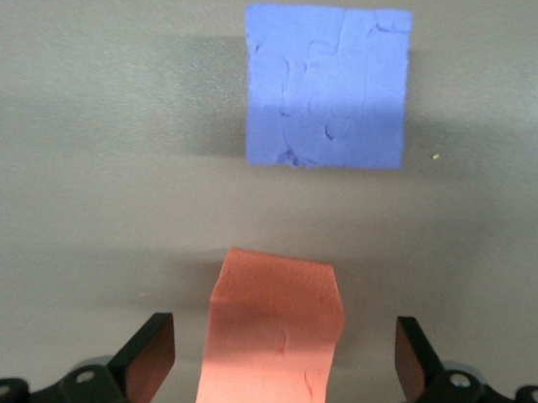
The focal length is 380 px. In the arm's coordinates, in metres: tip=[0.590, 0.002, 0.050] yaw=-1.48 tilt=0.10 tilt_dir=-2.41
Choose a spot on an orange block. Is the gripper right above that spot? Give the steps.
Orange block: pixel (276, 296)
Spot straight below the gripper: (285, 335)
Gap right in the image ≈ -0.004 m
Gap up in the image ≈ 0.013 m
Image right, in the arm's axes = (cos(yaw), sin(yaw)) = (cos(-1.48), sin(-1.48)) = (0.091, -0.996)
Image up, in the arm's axes = (-sin(yaw), cos(yaw)) = (0.996, 0.091)
Move = gap right * image right + gap up * image up = -0.004 * (0.091, -0.996) + 0.013 * (0.996, 0.091) = (0.013, 0.005) m
Goal = tip + move = (0.590, 0.002) + (0.013, 0.005) = (0.603, 0.007) m
Distance to move = sqrt(0.013^2 + 0.005^2) = 0.014 m
Lined up (within 0.02 m)? 0.014 < 0.02, so yes
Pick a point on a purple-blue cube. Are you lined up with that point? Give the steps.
Purple-blue cube: pixel (328, 85)
Spot straight below the gripper: (285, 335)
Gap right in the image ≈ 0.021 m
Gap up in the image ≈ 0.106 m
Image right, in the arm's axes = (cos(yaw), sin(yaw)) = (cos(-1.48), sin(-1.48)) = (0.091, -0.996)
Image up, in the arm's axes = (-sin(yaw), cos(yaw)) = (0.996, 0.091)
Move = gap right * image right + gap up * image up = 0.021 * (0.091, -0.996) + 0.106 * (0.996, 0.091) = (0.107, -0.011) m
Goal = tip + move = (0.590, 0.002) + (0.107, -0.011) = (0.697, -0.009) m
Distance to move = sqrt(0.107^2 + (-0.011)^2) = 0.108 m
Lined up (within 0.02 m)? 0.108 >= 0.02, so no
